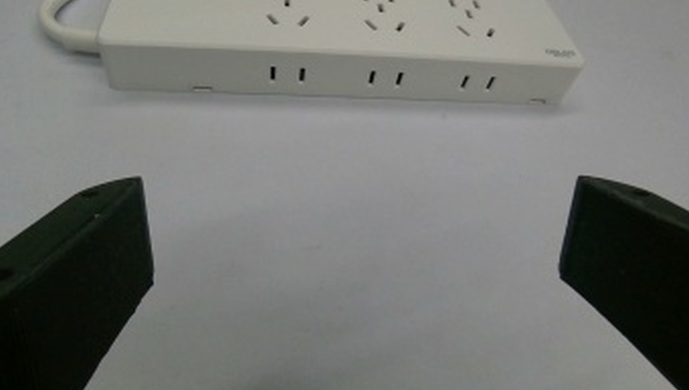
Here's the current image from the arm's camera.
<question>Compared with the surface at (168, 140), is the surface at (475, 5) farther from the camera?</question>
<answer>yep</answer>
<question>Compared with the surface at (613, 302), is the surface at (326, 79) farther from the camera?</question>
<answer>yep</answer>
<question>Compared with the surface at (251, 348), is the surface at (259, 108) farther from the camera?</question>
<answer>yep</answer>
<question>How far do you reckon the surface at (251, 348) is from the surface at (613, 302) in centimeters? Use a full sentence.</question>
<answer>The segment joining the surface at (251, 348) and the surface at (613, 302) has a length of 9.8cm.</answer>
